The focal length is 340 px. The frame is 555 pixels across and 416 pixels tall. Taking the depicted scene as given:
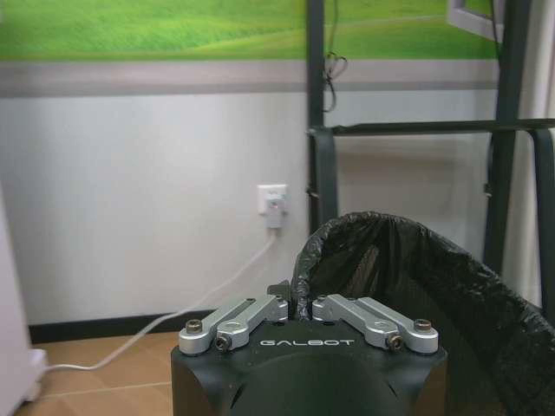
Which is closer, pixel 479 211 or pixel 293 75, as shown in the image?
pixel 293 75

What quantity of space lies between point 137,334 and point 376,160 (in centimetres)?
88.2

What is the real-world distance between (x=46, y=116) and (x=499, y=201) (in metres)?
1.245

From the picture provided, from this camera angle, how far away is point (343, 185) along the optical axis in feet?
3.364

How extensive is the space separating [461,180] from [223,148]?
746 mm

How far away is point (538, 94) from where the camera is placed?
35.81 inches

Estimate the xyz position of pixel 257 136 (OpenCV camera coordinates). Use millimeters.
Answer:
(-58, -219, 964)

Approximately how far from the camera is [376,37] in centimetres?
94.8

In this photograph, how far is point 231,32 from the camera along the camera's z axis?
2.950ft

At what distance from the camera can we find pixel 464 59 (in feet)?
3.255

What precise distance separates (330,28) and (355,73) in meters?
0.138

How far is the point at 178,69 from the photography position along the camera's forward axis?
0.902 metres

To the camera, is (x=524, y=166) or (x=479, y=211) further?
(x=479, y=211)

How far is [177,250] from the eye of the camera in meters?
1.001

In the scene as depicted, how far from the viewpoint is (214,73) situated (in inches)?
36.01

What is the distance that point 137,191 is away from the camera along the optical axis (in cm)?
95.3

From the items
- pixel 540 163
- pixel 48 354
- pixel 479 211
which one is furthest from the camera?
pixel 479 211

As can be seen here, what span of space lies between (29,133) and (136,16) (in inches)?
16.27

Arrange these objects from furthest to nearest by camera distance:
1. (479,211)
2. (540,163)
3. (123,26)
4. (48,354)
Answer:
(479,211), (48,354), (123,26), (540,163)

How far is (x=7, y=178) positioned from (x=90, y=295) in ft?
1.272

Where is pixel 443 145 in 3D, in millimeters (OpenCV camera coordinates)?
(505, -211, 1039)

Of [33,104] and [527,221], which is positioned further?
[527,221]

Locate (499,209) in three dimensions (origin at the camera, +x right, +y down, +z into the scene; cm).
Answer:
(61.8, -1.4, 94.9)
